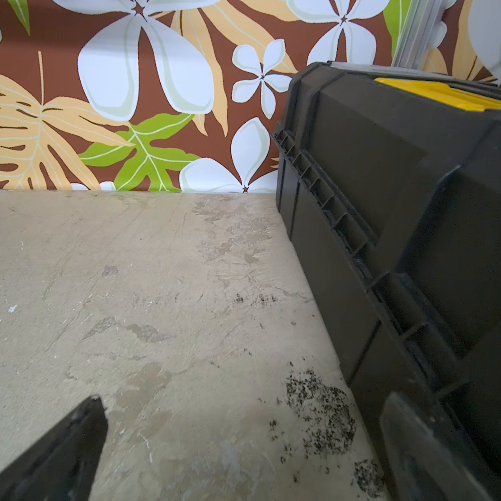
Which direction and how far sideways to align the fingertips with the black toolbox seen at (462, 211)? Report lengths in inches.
It comes to 3.6 inches right.
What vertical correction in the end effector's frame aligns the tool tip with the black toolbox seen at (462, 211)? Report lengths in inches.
The gripper should go 1.9 inches up.
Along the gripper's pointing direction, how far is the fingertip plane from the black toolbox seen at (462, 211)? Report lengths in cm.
5.1 centimeters.
